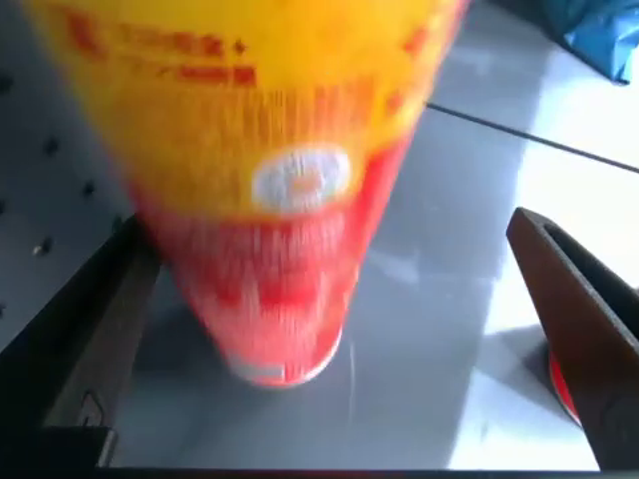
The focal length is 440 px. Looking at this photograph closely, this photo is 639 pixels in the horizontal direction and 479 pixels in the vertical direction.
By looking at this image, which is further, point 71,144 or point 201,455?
point 201,455

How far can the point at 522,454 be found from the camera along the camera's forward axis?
201mm

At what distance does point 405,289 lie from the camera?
0.237 meters

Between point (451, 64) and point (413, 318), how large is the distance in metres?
0.196

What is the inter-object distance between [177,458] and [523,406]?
0.162m

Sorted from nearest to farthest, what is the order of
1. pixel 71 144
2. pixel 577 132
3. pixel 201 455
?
pixel 71 144 → pixel 201 455 → pixel 577 132

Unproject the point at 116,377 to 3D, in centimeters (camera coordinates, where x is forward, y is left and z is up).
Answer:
(8.8, 4.2, -2.8)

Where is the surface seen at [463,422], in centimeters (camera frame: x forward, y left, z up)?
(20.6, -6.7, -8.5)

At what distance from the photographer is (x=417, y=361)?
0.219 metres

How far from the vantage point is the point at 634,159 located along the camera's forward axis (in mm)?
285

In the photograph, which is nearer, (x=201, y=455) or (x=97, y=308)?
(x=97, y=308)

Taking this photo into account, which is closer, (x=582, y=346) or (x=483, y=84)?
(x=582, y=346)

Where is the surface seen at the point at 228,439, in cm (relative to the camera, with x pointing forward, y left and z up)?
(19.6, 4.1, -9.1)

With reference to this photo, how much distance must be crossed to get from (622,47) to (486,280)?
20.0 cm

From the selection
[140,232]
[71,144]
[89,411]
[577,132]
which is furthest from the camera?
[577,132]

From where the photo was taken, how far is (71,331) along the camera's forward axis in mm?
78

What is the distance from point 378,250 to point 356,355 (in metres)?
0.061

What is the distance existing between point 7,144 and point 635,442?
6.16 inches

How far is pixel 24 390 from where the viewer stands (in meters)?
0.066

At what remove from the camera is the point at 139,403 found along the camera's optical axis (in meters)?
0.199

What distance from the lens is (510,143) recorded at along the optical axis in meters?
0.288

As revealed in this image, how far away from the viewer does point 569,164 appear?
282 mm

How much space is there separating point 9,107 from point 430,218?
208 mm
